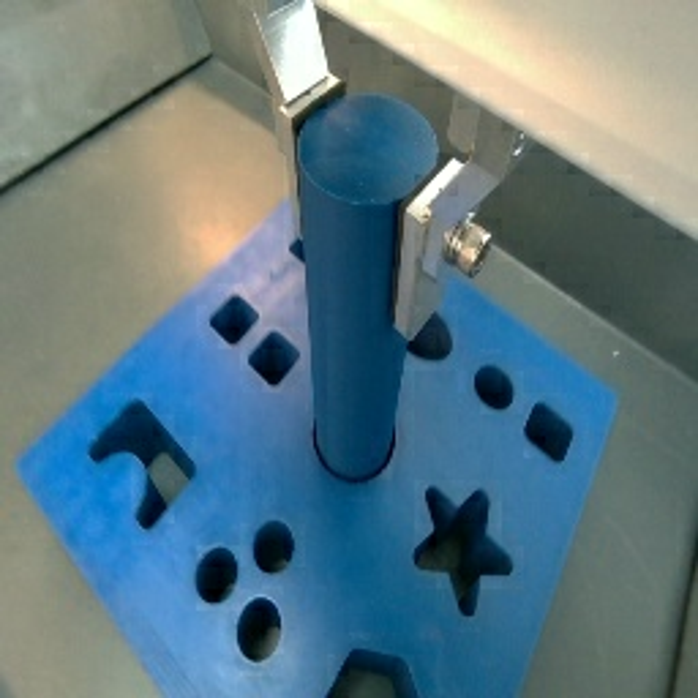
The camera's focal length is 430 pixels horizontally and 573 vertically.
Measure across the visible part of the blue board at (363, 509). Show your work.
Actual size ≈ 24.5 cm
Edges: (90, 391), (551, 591)
Size in the image = √((551 - 90)² + (591 - 391)²) = 503 px
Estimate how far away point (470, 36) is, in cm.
8.0
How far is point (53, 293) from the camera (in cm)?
31.8
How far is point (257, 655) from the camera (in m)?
0.210
